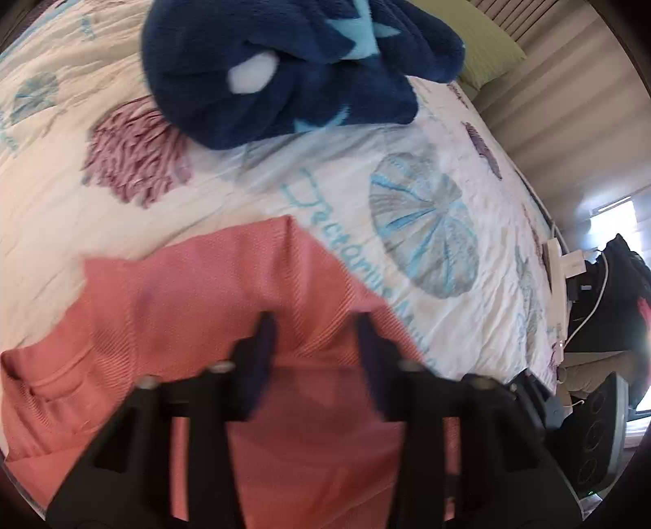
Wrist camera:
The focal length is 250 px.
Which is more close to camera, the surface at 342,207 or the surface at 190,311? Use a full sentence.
From the camera's viewpoint, the closer of the surface at 342,207 and the surface at 190,311 is the surface at 190,311.
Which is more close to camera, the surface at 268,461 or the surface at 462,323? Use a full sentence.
From the camera's viewpoint, the closer of the surface at 268,461 and the surface at 462,323 is the surface at 268,461.
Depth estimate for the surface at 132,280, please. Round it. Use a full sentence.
The estimated depth of the surface at 132,280 from the camera is 10 cm.
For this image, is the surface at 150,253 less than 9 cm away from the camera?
no
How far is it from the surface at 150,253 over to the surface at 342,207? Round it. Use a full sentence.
The surface at 150,253 and the surface at 342,207 are 11 cm apart.
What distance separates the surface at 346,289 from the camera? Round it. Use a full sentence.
The z-distance from the camera to the surface at 346,289 is 12 cm.
